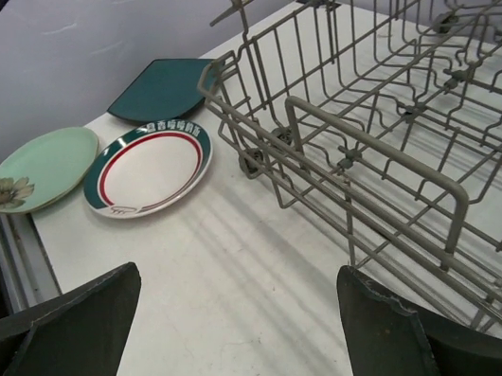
The dish rack seen at (399,127): still ahead of the fingertips after they advance 10 centimetres in the direction they face? Reply YES or NO.
Answer: YES
Looking at the image, how far left or right of the fingertips is the dish rack seen at (399,127)?
Answer: 19.2 centimetres right
